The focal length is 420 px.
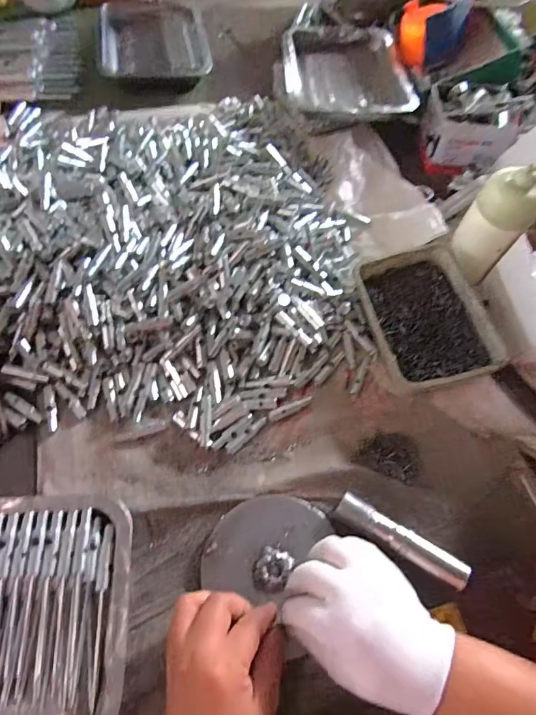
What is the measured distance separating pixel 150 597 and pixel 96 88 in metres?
0.779

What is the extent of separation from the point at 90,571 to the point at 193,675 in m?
0.123

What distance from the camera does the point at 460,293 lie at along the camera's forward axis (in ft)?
1.654

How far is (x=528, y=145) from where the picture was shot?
53.2cm

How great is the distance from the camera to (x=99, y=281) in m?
0.479

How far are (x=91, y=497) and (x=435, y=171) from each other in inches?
25.79

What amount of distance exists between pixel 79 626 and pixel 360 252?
1.654 feet

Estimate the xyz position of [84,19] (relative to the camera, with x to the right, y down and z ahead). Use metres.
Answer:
(-0.358, -0.658, 0.826)

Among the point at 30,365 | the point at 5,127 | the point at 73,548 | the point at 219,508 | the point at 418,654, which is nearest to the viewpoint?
the point at 418,654

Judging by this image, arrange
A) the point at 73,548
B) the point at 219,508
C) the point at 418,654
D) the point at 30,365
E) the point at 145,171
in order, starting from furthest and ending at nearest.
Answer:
the point at 145,171 → the point at 30,365 → the point at 219,508 → the point at 73,548 → the point at 418,654

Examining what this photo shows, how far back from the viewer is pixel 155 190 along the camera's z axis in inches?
21.85

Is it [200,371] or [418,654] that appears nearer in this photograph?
[418,654]

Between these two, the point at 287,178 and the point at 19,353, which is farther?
the point at 287,178

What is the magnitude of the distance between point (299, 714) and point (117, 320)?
395 millimetres

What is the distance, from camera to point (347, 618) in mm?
284

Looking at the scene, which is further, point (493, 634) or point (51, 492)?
point (51, 492)

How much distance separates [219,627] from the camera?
0.310 metres

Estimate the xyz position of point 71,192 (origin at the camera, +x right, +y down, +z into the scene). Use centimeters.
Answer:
(-24.8, -20.9, 53.5)

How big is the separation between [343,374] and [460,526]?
0.190 meters

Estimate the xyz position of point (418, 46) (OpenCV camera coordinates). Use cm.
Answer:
(25.1, -51.9, 70.7)

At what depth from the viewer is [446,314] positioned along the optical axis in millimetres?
501

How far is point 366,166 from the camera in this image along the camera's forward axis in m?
0.651

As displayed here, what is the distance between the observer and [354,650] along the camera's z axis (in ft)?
0.914
